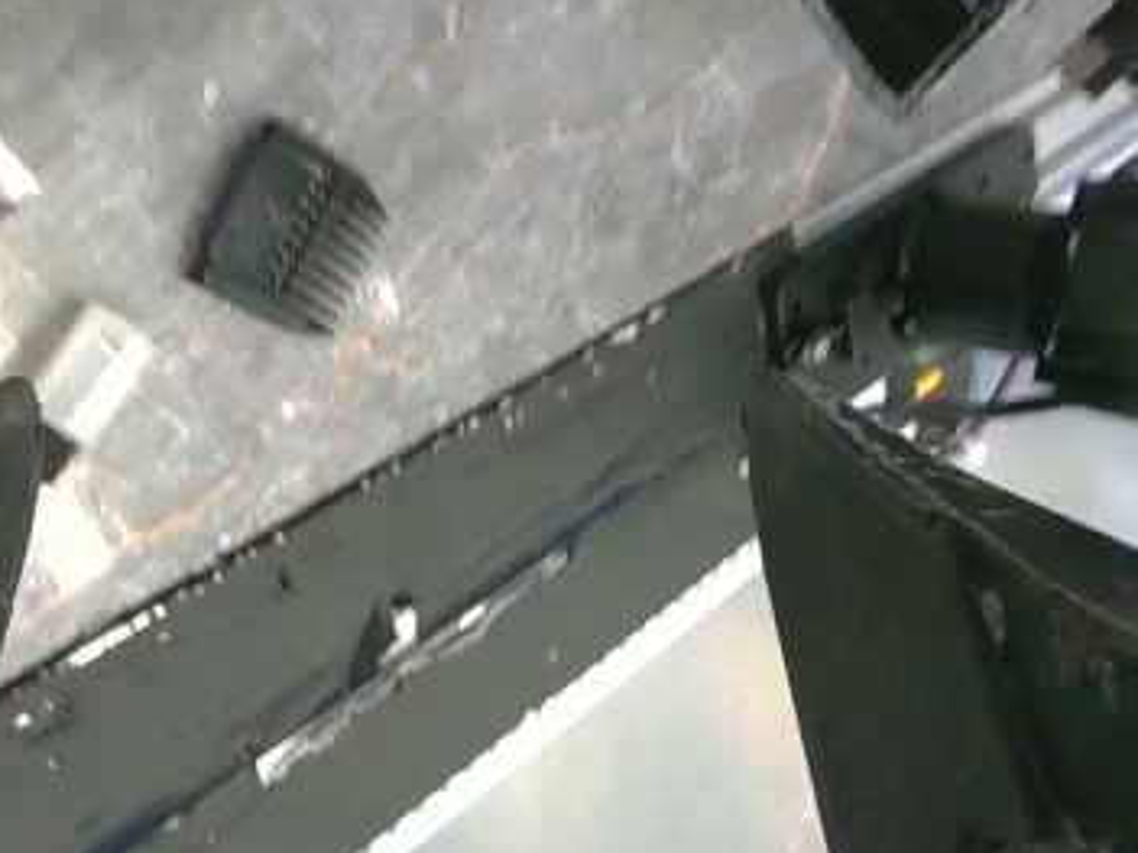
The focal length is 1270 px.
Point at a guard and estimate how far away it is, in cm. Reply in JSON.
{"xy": [290, 225], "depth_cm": 34.7}
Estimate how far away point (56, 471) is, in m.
0.310
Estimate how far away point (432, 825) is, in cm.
41.9
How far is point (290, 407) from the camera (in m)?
0.365
